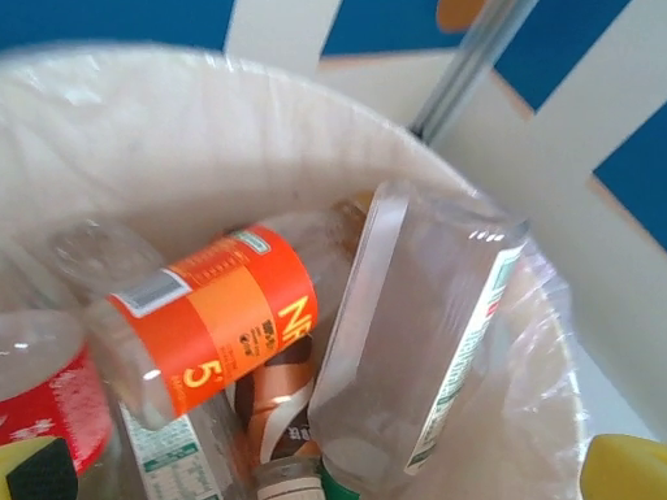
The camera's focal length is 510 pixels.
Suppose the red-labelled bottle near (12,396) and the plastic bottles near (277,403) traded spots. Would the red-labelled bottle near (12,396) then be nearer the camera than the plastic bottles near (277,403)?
No
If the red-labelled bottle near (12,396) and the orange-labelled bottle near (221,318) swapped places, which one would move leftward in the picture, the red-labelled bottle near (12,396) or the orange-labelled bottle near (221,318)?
The orange-labelled bottle
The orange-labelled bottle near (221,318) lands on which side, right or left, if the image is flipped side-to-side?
Right
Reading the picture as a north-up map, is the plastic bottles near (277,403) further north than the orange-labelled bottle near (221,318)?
No
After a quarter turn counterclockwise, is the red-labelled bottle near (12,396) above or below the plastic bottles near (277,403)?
Below
